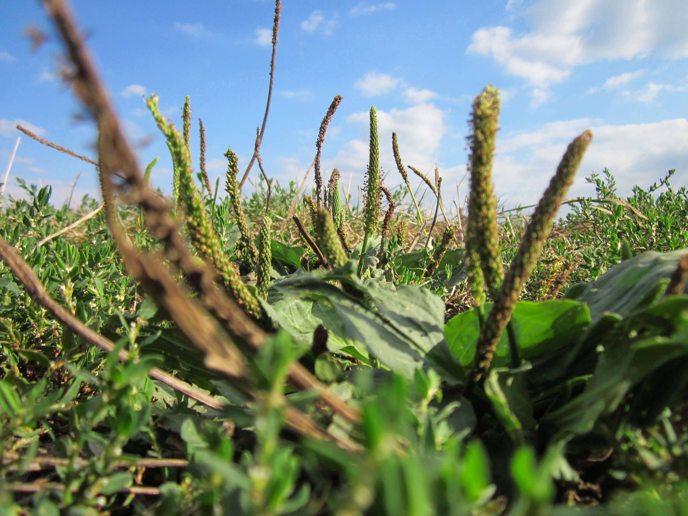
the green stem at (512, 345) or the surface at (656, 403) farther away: The green stem at (512, 345)
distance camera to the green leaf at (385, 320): 21.5 centimeters
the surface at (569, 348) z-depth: 20.1 centimeters
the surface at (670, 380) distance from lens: 16.4 centimeters
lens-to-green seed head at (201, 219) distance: 19.2 centimeters
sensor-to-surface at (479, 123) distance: 17.2 centimeters
